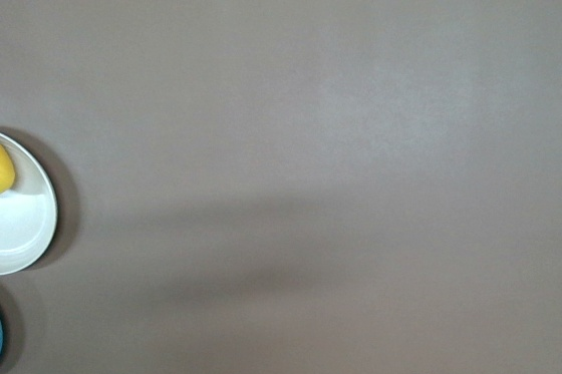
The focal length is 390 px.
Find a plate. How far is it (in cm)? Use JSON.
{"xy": [27, 206], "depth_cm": 53.3}
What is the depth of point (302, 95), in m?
0.50
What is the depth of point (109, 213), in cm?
54.1
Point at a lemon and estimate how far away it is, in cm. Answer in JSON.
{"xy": [7, 172], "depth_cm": 49.6}
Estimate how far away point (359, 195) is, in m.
0.53
